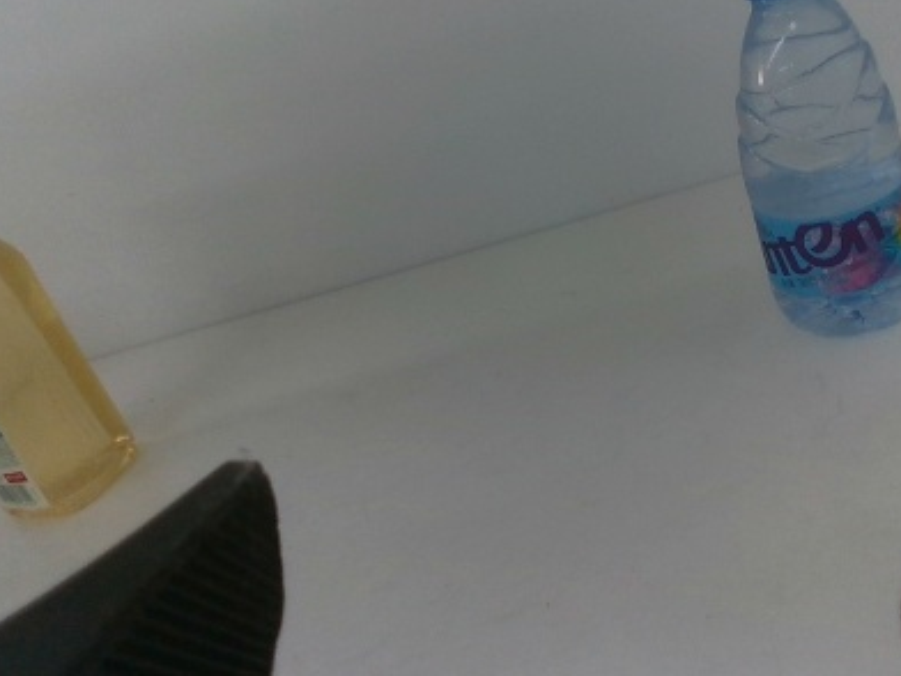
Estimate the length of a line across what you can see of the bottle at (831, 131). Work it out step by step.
Real size ≈ 6.0 cm
Edges: (740, 154), (894, 117)
Size in the image = √((894 − 740)² + (154 − 117)²) = 158 px
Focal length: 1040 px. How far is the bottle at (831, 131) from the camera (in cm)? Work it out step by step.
Distance from the camera = focal length × real size / size in the image = 1040 × 6.0 / 158 = 39.5 cm
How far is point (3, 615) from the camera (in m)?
0.46
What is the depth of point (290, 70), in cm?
60.9
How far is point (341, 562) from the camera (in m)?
0.41
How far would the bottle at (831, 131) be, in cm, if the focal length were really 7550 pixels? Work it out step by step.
Distance from the camera = focal length × real size / size in the image = 7550 × 6.0 / 158 = 286.7 cm
